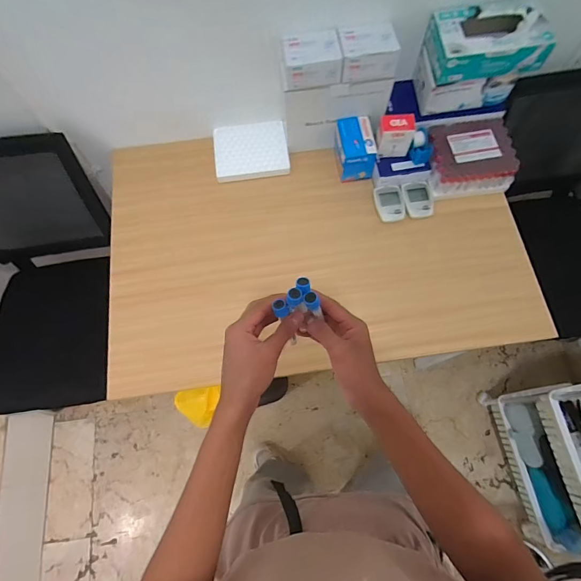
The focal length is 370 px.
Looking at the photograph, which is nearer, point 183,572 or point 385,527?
point 183,572

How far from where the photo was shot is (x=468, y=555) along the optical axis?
1.146 feet

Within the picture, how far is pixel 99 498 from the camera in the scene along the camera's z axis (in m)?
1.260

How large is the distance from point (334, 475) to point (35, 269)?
1.182 m

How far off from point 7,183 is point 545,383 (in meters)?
1.755

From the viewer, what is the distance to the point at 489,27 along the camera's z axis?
0.643m

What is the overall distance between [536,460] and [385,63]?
1.134 metres

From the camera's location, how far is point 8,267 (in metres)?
1.150

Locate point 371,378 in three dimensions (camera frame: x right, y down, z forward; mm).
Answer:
(86, 94, 389)

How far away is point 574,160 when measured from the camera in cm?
104.0

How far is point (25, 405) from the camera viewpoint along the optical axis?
3.469 feet

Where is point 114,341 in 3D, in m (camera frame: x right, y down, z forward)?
(-0.352, 0.101, 0.731)

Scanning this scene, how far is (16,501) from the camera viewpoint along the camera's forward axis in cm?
126.2

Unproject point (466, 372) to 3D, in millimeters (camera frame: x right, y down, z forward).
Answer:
(651, 302, 1356)

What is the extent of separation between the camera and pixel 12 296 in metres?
1.090

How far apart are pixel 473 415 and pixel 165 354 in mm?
1109

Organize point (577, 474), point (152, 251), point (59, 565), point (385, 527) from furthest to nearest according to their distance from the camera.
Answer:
point (59, 565) > point (577, 474) > point (152, 251) > point (385, 527)

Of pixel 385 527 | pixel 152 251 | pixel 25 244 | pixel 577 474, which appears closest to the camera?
pixel 385 527

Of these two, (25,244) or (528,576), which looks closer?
(528,576)

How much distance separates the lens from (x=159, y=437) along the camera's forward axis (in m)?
1.321

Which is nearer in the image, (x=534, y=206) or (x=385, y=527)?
(x=385, y=527)

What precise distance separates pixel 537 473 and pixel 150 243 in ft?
4.057

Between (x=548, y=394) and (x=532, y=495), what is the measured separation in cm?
37.7
